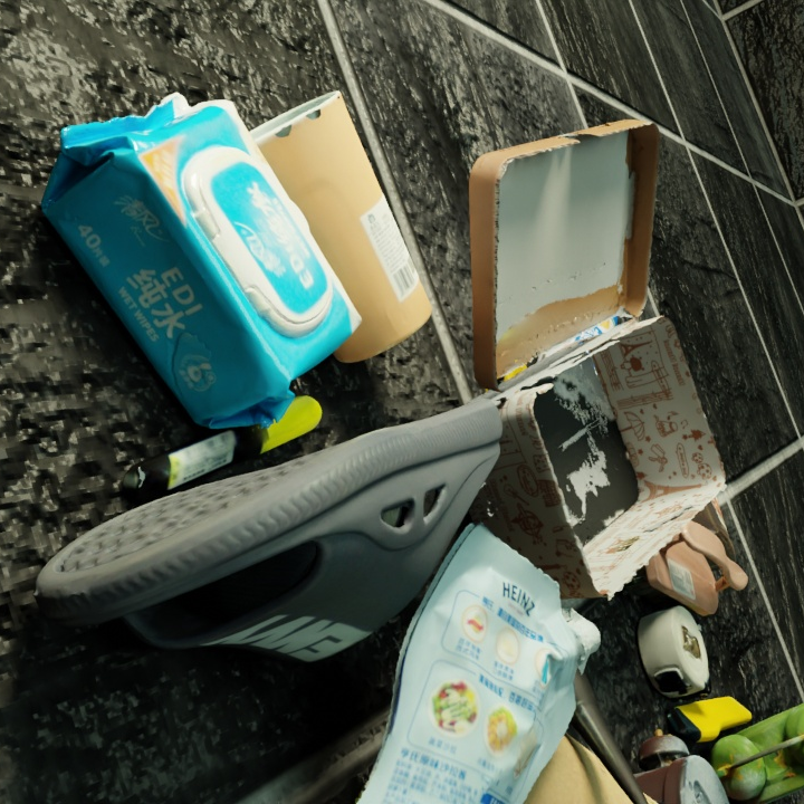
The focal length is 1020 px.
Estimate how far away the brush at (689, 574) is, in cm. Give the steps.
Edge pixels: (659, 550), (717, 611)
Real span across the view ≈ 6.6 cm
Span in pixels = √((717 − 659)² + (611 − 550)²) = 84 px
Distance from the camera = focal length × real span ÷ span in pixels = 1020 × 6.6 ÷ 84 = 80.1 cm
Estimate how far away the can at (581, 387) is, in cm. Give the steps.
Edge pixels: (611, 316), (591, 428)
Real span across the view ≈ 8.8 cm
Span in pixels = √((611 − 591)² + (428 − 316)²) = 114 px
Distance from the camera = focal length × real span ÷ span in pixels = 1020 × 8.8 ÷ 114 = 78.7 cm
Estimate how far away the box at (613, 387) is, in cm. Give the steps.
Edge pixels: (532, 142), (616, 593)
Real span across the view ≈ 28.2 cm
Span in pixels = √((616 − 532)² + (593 − 142)²) = 459 px
Distance from the camera = focal length × real span ÷ span in pixels = 1020 × 28.2 ÷ 459 = 62.7 cm
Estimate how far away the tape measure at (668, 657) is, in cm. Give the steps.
Edge pixels: (661, 610), (685, 696)
Real span across the view ≈ 6.9 cm
Span in pixels = √((685 − 661)² + (696 − 610)²) = 89 px
Distance from the camera = focal length × real span ÷ span in pixels = 1020 × 6.9 ÷ 89 = 79.1 cm
